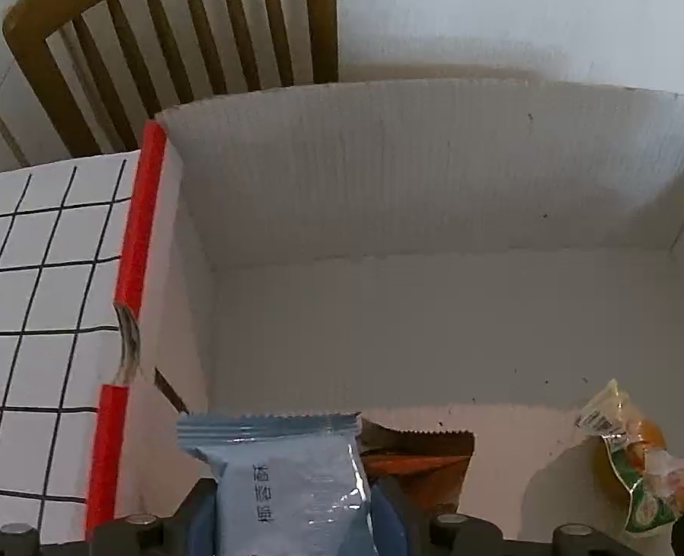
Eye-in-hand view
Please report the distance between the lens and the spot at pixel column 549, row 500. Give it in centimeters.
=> 23 cm
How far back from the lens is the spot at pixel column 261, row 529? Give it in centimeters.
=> 13 cm
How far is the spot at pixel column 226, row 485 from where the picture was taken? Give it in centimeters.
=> 13 cm
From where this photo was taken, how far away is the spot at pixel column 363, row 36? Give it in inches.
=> 39 in
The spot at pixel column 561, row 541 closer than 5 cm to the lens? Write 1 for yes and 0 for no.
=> 0
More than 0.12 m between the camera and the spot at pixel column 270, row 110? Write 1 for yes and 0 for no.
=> 1
